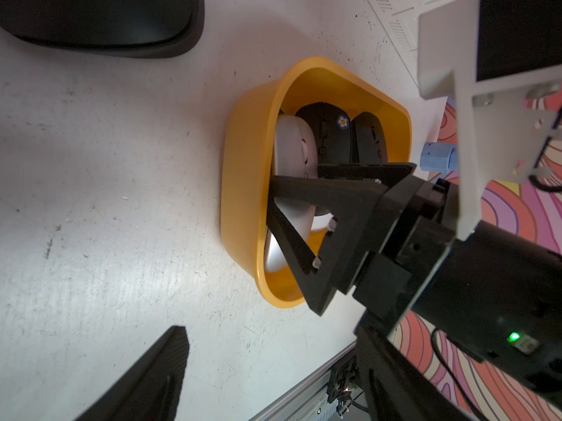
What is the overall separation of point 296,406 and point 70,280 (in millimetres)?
365

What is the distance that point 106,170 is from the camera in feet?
0.426

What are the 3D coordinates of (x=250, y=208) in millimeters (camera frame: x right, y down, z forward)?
(-20, -1, 150)

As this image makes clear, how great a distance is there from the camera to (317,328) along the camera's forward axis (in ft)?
1.185

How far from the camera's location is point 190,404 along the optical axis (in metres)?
0.213

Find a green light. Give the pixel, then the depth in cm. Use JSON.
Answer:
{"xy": [513, 337], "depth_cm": 11.1}

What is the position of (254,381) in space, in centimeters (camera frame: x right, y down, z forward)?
(-3.2, 18.6, 27.5)

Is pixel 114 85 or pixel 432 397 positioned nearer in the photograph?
pixel 432 397

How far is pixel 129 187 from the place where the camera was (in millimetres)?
140

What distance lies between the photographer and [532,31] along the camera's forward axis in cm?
8.5

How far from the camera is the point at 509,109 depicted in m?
0.097

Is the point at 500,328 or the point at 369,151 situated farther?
the point at 369,151

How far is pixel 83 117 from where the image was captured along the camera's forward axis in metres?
0.118

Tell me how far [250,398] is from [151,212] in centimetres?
24.5

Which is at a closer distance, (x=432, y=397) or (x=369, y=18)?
(x=432, y=397)

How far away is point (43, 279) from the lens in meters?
0.120

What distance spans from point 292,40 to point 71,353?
0.886 feet

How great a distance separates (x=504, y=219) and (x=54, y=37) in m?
0.820
